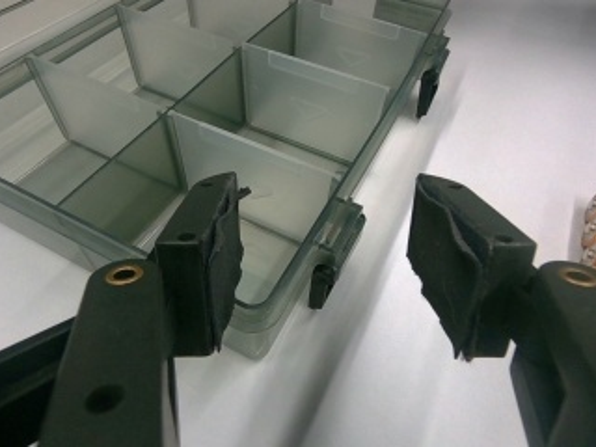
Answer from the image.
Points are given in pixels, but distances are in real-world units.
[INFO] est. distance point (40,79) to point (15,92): 10 mm
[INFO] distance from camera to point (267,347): 119 mm
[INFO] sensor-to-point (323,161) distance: 181 mm
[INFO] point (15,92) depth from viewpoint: 148 mm
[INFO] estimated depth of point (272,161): 125 mm
